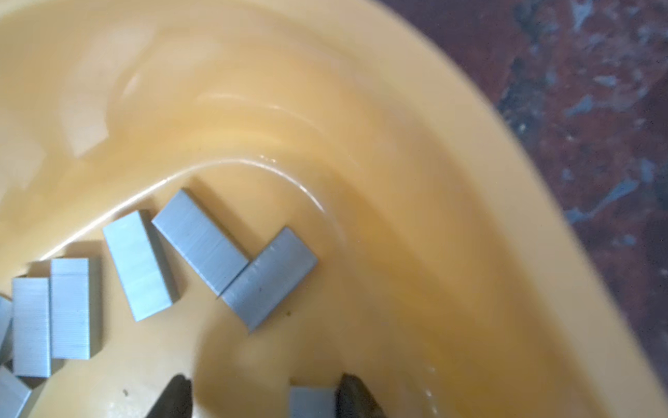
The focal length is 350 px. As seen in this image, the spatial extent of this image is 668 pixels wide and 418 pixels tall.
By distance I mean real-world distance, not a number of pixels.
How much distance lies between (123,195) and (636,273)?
0.465ft

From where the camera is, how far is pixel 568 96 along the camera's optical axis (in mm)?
108

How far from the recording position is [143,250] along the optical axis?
0.304ft

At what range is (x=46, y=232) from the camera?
93 mm

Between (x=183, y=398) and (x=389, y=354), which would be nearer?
(x=183, y=398)

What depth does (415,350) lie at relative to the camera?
0.104 m

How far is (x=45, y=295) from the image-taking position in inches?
3.59

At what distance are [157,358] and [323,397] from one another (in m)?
0.049

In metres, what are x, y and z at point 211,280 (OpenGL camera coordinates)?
(-0.034, -0.019, -0.094)

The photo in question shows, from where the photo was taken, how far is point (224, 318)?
0.099 metres

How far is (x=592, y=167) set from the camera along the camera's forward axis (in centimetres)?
10.9

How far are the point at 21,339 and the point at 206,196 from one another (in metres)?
0.070

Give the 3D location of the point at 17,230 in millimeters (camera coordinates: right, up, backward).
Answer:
(-97, -7, -91)

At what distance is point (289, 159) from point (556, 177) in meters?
0.071

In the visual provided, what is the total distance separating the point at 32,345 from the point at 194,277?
54 millimetres

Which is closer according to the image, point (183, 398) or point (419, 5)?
point (183, 398)

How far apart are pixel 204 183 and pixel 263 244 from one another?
0.024 m

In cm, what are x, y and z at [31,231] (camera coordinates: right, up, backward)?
(-9.3, -0.7, -9.2)

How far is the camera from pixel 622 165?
0.359 ft

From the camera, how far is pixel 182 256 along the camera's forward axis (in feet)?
0.319
